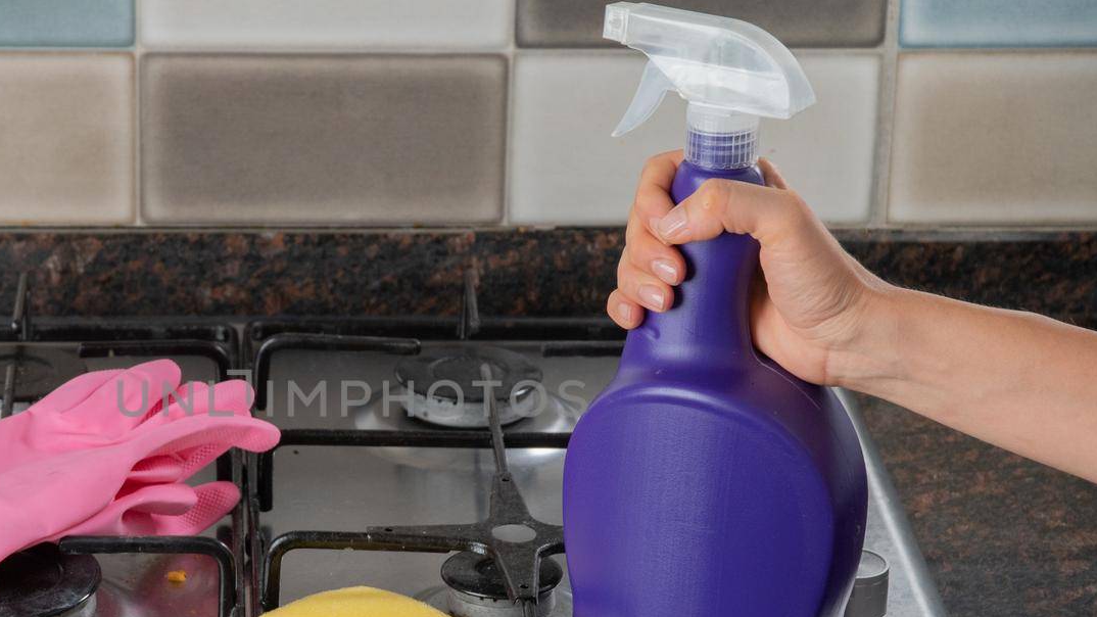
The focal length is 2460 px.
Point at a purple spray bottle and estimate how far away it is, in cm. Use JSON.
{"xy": [712, 441], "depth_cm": 95.1}
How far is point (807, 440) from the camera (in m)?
0.947
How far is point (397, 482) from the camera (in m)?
1.203
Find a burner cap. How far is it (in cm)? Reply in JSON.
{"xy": [34, 602], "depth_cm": 103.1}
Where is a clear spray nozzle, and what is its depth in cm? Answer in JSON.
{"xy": [710, 77], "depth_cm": 94.2}
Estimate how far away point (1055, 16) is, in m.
1.340
